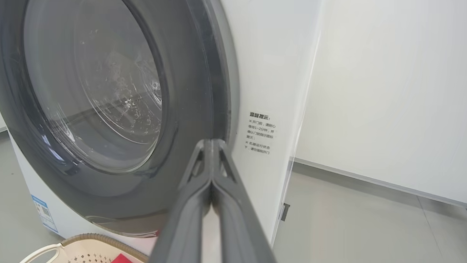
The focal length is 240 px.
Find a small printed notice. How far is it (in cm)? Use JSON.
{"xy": [262, 128], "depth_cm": 27.5}
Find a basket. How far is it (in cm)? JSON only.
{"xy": [85, 252], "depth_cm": 50.6}
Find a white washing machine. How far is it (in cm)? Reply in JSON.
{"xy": [162, 41], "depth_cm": 22.9}
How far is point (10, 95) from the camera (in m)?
0.39
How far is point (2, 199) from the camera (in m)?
0.86
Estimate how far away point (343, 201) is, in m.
0.89
